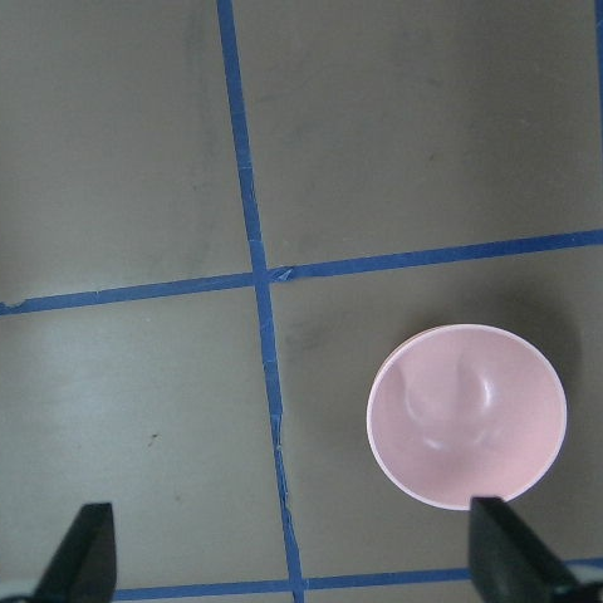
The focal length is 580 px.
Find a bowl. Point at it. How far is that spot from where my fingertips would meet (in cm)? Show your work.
Where the fingertips would meet: pixel (288, 513), depth ≈ 16.0 cm
Bowl: pixel (466, 402), depth ≈ 40.4 cm
Ahead = object depth - fingertip depth = 40.4 - 16.0 = 24.4 cm
Right of the fingertips ≈ 14.2 cm
Down from the fingertips ≈ 1.1 cm
Distance = sqrt(ahead^2 + right^2 + down^2) = sqrt(24.4^2 + 14.2^2 + 1.1^2) = 28.3 cm
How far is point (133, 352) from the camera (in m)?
0.423
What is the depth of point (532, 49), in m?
0.369
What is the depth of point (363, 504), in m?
0.428
